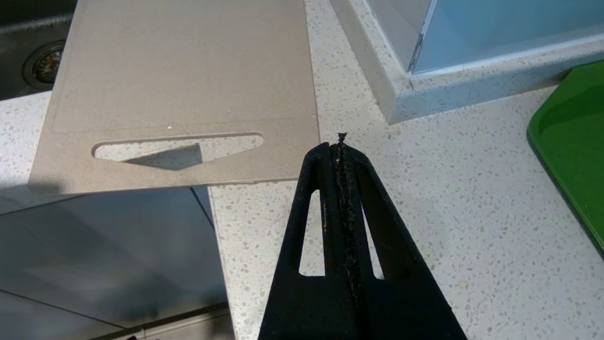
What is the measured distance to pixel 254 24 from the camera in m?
0.386

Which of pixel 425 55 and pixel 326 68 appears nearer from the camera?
pixel 425 55

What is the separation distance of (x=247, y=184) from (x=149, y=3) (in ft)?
0.738

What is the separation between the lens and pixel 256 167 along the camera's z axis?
329mm

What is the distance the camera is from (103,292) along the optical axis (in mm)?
613

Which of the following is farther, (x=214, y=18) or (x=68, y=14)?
(x=68, y=14)

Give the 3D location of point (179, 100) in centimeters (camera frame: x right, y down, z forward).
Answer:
(-11.1, -6.3, 35.2)

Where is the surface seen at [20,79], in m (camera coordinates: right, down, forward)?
(-0.482, -0.156, 0.659)

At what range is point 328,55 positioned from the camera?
0.382 meters

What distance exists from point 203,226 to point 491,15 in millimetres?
359

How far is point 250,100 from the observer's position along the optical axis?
35.3 cm

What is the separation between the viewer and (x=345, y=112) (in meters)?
0.358

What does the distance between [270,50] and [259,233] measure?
0.177 meters

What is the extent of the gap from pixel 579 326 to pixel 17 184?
443 mm

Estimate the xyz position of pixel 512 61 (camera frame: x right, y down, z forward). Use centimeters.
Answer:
(18.1, -9.4, 33.8)

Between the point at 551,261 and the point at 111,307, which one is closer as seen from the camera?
the point at 551,261

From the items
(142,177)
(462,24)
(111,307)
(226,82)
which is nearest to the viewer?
(462,24)

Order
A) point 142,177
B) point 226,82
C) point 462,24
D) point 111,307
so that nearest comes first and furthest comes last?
point 462,24 < point 142,177 < point 226,82 < point 111,307

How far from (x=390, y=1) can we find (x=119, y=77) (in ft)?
0.821

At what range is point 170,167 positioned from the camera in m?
0.332

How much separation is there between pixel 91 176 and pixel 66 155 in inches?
1.27

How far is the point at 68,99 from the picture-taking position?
1.155ft

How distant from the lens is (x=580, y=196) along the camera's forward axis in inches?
12.45
